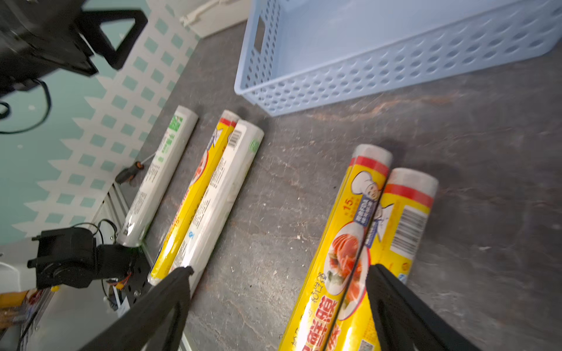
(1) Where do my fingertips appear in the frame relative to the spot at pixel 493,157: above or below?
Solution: Below.
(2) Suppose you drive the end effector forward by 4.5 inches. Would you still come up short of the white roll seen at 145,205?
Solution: Yes.
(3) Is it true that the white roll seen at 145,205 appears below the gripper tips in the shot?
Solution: No.
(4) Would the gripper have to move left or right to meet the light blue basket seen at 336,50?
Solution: right
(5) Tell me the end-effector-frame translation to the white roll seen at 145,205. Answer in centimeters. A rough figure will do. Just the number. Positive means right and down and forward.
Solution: [-28, 16, 28]
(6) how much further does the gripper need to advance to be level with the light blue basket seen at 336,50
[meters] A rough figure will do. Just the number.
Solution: 0.31
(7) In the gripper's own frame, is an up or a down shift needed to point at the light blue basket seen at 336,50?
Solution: up
